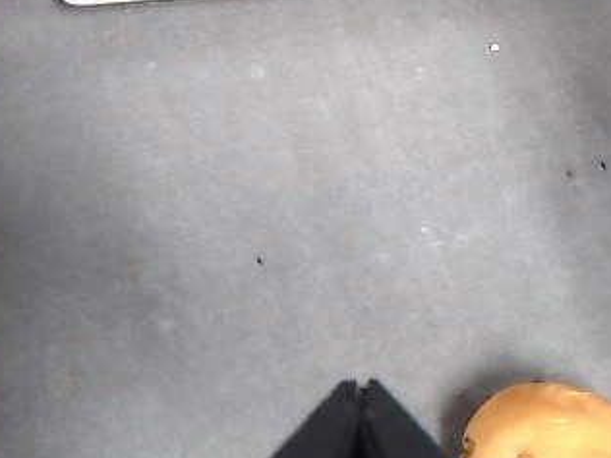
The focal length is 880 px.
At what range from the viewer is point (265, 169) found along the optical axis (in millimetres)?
445

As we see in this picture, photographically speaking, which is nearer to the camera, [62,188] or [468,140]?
[62,188]

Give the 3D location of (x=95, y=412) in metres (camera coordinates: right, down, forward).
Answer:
(-0.089, 0.079, 0.381)

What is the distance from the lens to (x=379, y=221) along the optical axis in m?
0.45

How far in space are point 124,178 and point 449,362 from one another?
0.18 meters

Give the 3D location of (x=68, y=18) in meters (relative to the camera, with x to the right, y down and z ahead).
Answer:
(-0.118, -0.105, 0.449)

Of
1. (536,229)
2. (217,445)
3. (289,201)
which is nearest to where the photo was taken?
(217,445)

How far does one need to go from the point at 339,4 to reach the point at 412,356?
0.669ft

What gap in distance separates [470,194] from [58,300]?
0.22 meters

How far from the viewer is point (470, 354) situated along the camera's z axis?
1.429 ft

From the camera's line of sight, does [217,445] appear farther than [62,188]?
No

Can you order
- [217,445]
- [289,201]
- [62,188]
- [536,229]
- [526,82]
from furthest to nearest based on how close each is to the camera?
[526,82] > [536,229] > [289,201] > [62,188] > [217,445]

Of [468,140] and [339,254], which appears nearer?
[339,254]

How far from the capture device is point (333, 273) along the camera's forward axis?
1.421ft

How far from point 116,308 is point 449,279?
166 millimetres

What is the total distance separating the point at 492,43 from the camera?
514 millimetres

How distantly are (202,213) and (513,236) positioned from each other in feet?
0.55

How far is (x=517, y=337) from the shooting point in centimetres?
44.6

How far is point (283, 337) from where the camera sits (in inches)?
16.32

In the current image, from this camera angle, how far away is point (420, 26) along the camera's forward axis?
505 mm

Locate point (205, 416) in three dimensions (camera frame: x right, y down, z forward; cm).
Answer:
(-4.4, 8.3, 39.2)

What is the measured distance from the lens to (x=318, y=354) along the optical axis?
415 millimetres

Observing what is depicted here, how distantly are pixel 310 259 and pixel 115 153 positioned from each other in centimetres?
10.7
